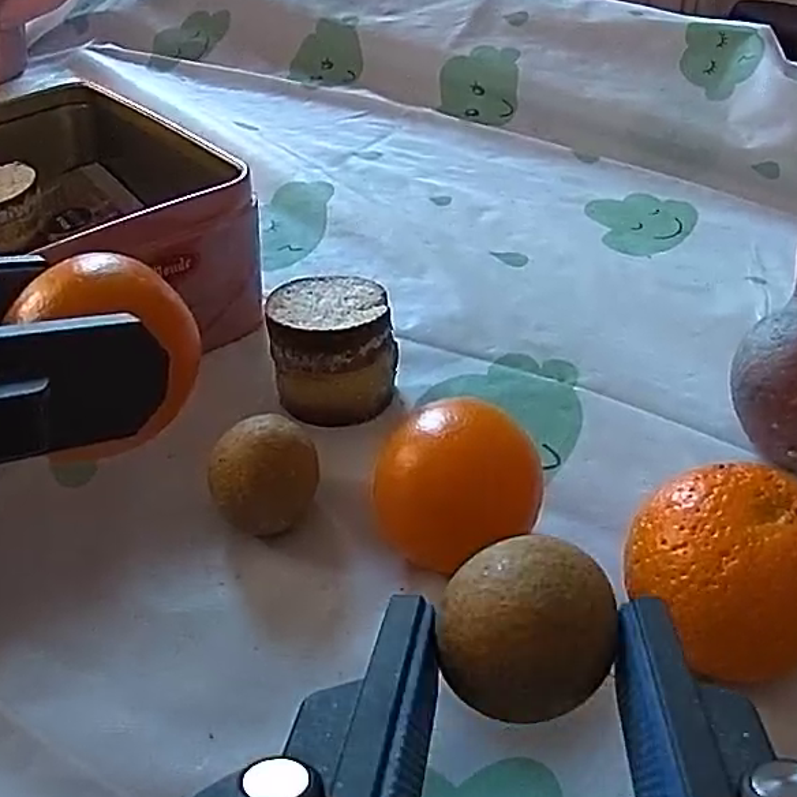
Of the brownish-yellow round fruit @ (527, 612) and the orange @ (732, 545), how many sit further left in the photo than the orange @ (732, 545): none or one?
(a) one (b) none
(a) one

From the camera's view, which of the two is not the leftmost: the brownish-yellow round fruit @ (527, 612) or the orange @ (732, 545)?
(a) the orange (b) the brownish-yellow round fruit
(a) the orange

